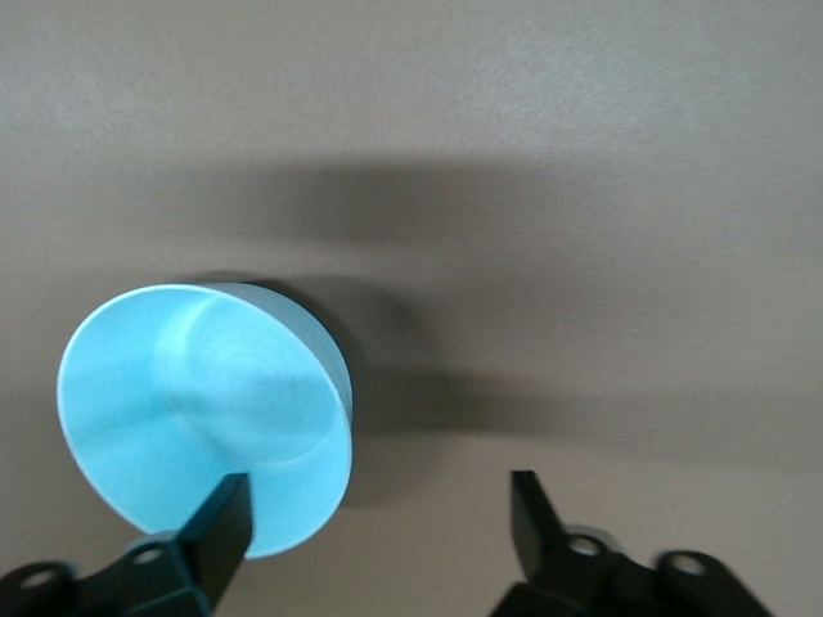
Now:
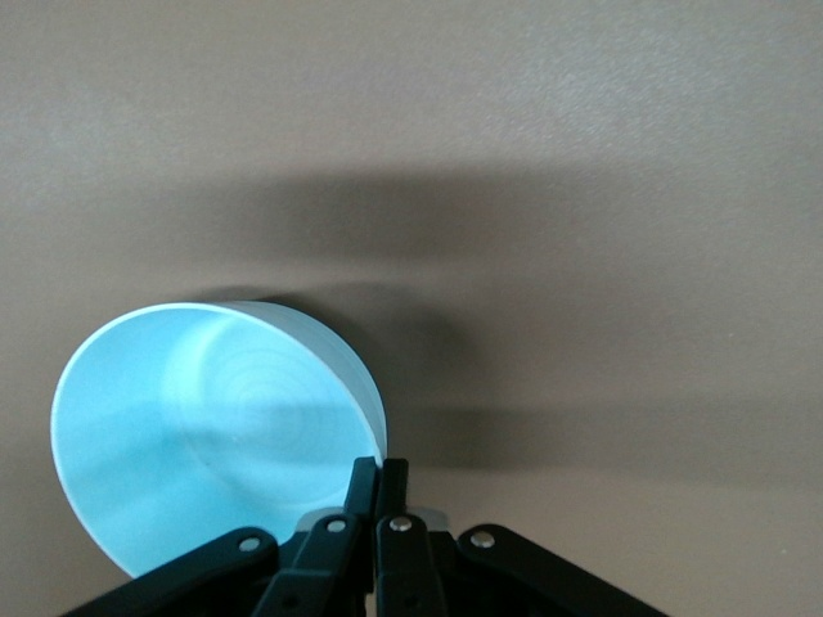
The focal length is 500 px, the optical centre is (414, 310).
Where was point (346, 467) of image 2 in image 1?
[314, 433]
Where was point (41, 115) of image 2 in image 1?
[47, 94]
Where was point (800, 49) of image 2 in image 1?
[711, 90]
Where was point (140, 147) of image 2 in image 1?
[139, 131]
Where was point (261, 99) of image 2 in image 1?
[252, 96]
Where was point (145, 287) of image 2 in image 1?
[136, 258]
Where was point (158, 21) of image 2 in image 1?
[162, 18]
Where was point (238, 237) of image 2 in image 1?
[225, 218]
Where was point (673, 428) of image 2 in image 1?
[599, 407]
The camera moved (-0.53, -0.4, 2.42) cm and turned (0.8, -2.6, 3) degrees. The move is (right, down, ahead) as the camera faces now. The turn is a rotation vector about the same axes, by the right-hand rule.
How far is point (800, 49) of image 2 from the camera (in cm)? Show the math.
Match in image 1: (711, 90)
Lens distortion: small
With the camera's turn undone = (711, 90) rotated by (-0.8, 2.6, -3) degrees = (728, 76)
Disparity in x = 728 − 800 = -72 px
Pixels from centre = 728 − 414 = 314 px
Depth = (focal length × move right − pixels from centre × move ahead) / disparity = (500 × (-0.53) − 314 × 2.42) / (-72) = (-265 − 759.88) / (-72) = -1024.88 / (-72) = 14.2 cm
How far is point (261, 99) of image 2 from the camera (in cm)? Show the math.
Match in image 1: (252, 96)
Lens distortion: small
With the camera's turn undone = (252, 96) rotated by (-0.8, 2.6, -3) degrees = (267, 115)
Disparity in y = 115 − 99 = 16 px
Pixels from centre = 115 − 310 = -195 px
Depth = (focal length × move down − pixels from centre × move ahead) / disparity = (500 × (-0.4) − (-195) × 2.42) / 16 = (-200 − (-471.9)) / 16 = 271.9 / 16 = 17.0 cm
